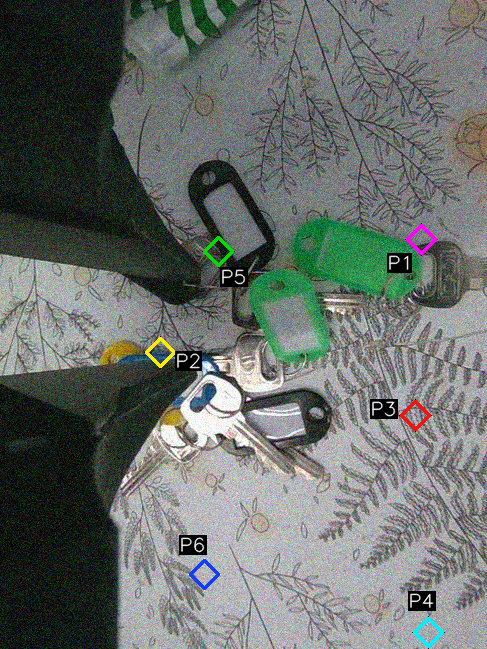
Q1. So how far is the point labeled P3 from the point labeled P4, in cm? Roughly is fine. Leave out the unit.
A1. 9

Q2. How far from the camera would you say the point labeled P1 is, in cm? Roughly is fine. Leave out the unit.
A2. 15

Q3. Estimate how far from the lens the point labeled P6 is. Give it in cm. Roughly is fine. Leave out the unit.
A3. 18

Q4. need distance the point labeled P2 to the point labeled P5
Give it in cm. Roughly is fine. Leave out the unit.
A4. 5

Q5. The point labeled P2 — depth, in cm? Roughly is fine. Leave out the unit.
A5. 17

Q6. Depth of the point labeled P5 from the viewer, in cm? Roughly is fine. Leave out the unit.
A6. 16

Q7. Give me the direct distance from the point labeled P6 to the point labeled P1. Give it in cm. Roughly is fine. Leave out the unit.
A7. 17

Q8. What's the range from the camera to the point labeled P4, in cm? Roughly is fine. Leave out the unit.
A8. 16

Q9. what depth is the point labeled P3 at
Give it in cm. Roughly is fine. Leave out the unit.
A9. 15

